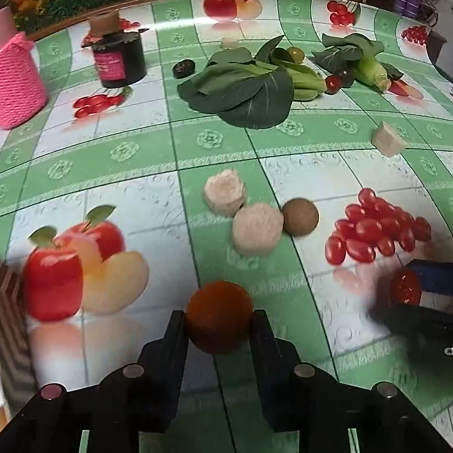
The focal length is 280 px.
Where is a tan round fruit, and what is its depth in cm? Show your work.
Pixel: (299, 213)
Endpoints: (298, 198), (302, 235)
Apparent size = sqrt((302 - 298)^2 + (235 - 198)^2) = 37 px
Real size: about 2.0 cm
Distance = focal length * real size / apparent size = 280 * 2.0 / 37 = 15.1 cm
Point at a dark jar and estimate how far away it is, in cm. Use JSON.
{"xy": [119, 62], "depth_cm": 23.4}
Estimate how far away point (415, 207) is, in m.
0.171
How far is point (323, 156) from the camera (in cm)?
19.4
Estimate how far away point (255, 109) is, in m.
0.213
